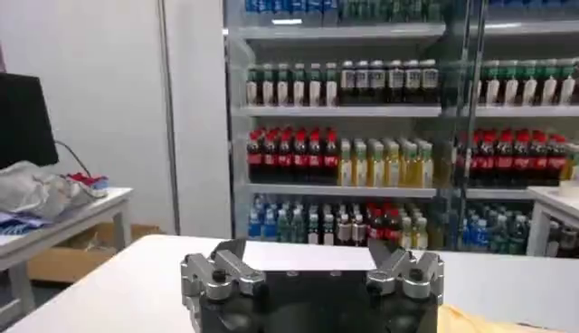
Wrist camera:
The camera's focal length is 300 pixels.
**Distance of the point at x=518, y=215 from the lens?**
Around 1347 millimetres.

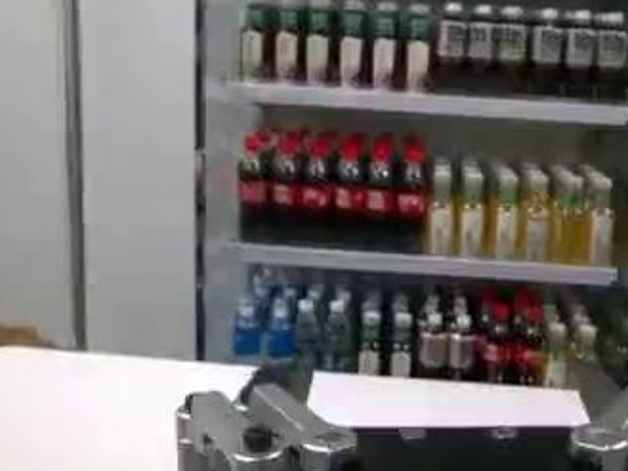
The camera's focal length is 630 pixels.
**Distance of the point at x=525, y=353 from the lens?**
Around 1393 millimetres.

